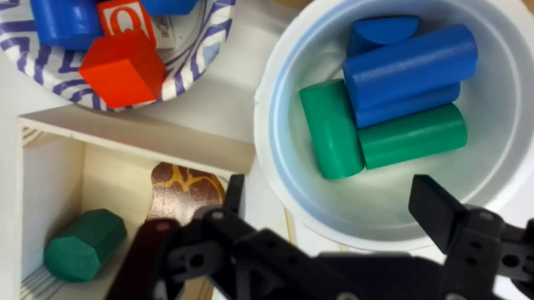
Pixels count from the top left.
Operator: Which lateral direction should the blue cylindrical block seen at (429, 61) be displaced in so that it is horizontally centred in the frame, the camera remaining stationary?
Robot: left
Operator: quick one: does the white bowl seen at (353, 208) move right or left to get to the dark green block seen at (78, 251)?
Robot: left
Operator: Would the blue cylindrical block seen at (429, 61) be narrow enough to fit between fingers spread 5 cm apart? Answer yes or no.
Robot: yes
